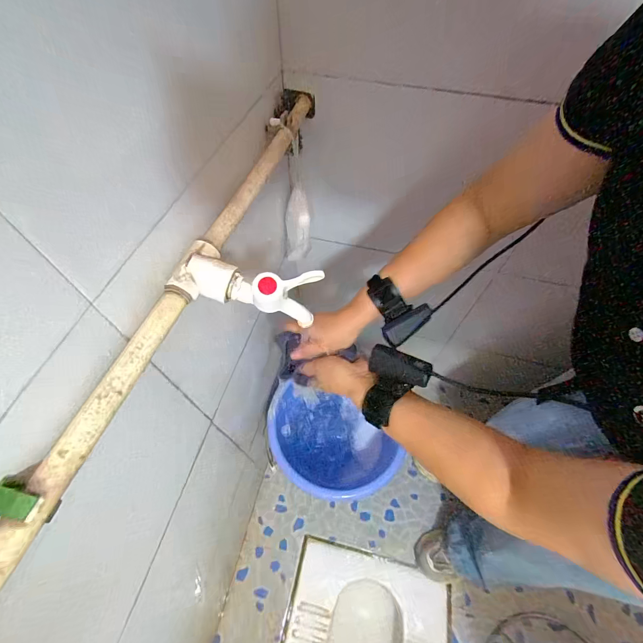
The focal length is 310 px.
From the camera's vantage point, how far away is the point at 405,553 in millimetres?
868

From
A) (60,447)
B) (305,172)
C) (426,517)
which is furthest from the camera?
(426,517)

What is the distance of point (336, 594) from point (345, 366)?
78.0 cm

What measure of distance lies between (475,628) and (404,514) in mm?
292

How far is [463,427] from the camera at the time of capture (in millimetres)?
312

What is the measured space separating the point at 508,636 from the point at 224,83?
4.342 feet

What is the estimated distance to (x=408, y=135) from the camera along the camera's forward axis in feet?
1.53

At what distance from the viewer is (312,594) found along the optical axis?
0.82 m

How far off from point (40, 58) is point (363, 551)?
1.12m

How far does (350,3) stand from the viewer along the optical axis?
37.1 centimetres

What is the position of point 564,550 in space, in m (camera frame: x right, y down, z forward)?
(0.176, 0.165, 0.223)

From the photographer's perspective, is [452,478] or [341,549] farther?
[341,549]

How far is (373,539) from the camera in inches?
34.89

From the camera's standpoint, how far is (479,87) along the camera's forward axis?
41.2 centimetres

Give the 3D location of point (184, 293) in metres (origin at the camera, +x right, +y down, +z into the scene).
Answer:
(-0.119, -0.025, 0.270)

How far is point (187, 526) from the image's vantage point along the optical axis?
853 millimetres

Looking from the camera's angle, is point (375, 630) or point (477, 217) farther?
point (375, 630)

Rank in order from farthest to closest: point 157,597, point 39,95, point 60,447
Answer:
point 157,597 > point 39,95 > point 60,447

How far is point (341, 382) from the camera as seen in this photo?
1.287 ft

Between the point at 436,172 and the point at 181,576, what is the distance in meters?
1.10

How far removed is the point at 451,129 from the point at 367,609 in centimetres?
110.2

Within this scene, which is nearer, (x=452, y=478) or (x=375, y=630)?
(x=452, y=478)

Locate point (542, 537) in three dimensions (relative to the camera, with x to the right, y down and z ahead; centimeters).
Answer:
(16.9, 16.6, 23.7)
